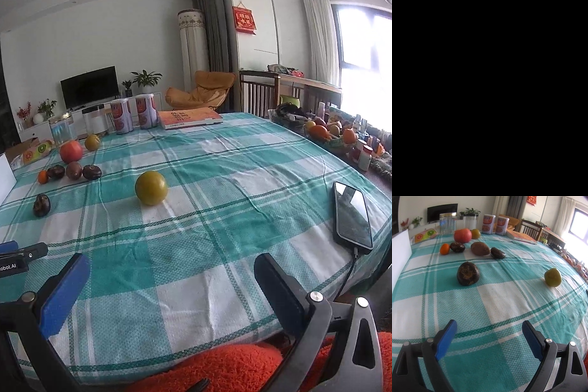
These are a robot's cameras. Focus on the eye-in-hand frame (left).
How broad is the round yellow-green fruit located at (151, 188) in meters? Digits only.
0.048
Depth comparison between the teal-checked counter located at (200, 234) and the round yellow-green fruit located at (151, 188): which is farther?
round yellow-green fruit
